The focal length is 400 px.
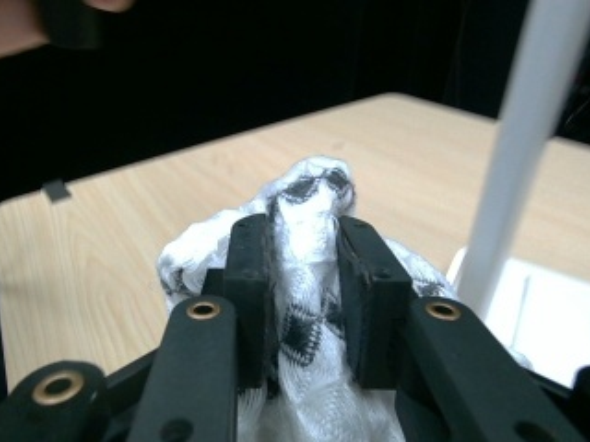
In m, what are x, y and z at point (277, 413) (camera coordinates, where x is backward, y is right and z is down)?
(-0.079, -0.004, 0.038)

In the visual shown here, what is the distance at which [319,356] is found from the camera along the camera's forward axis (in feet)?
0.265

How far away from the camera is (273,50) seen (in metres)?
1.389

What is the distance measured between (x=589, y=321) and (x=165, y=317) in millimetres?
270

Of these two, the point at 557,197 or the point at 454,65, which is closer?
the point at 557,197

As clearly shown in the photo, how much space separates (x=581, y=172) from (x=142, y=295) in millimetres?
447

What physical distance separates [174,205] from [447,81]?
1.579 meters

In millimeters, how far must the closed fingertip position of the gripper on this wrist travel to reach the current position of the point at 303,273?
22

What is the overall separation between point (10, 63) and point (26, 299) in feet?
3.049

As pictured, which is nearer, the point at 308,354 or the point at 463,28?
the point at 308,354

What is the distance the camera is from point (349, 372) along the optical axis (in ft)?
0.263

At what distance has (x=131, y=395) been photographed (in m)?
0.063

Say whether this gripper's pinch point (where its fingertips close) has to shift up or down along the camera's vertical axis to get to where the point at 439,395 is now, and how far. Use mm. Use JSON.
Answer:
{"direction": "down", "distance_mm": 18}

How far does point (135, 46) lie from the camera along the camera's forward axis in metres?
1.094

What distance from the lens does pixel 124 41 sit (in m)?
1.069

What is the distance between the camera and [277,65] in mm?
1428

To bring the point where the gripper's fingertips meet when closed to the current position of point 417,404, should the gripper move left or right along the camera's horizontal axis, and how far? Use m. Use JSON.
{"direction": "right", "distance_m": 0.021}

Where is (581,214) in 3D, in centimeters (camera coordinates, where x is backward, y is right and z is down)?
(-37.0, 25.0, -0.6)

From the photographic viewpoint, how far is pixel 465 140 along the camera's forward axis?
0.514 m

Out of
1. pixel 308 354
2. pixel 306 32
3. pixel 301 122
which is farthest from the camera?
pixel 306 32

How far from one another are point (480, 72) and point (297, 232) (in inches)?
70.00

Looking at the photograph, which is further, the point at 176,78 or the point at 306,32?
the point at 306,32

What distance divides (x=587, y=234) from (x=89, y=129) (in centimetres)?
115.8

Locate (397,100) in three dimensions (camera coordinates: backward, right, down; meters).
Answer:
(-0.661, 0.163, -0.195)

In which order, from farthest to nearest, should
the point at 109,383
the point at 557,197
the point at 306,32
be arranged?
the point at 306,32
the point at 557,197
the point at 109,383

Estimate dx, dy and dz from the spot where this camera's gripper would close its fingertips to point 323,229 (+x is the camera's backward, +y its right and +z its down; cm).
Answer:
(1.1, 0.7, -0.4)

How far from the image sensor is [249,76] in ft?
4.498
